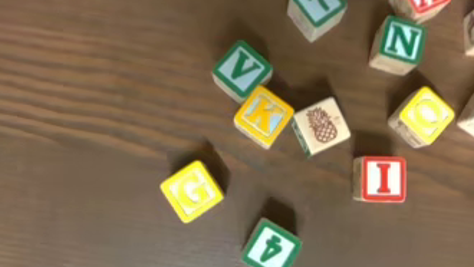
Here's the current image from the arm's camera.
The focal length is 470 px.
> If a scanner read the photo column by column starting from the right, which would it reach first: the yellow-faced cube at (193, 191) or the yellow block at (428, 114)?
the yellow block
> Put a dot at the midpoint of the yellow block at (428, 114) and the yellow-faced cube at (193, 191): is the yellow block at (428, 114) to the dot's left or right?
right
